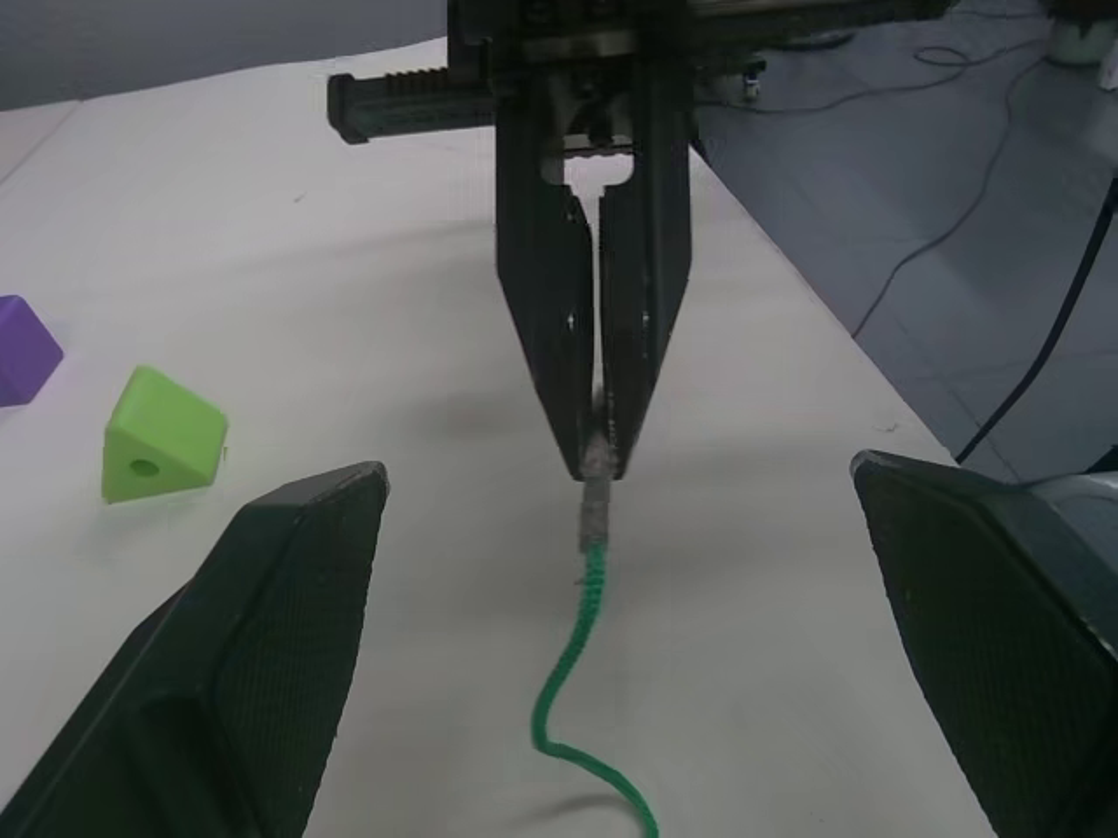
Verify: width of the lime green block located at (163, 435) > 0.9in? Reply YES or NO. YES
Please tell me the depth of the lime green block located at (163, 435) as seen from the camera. approx. 0.197m
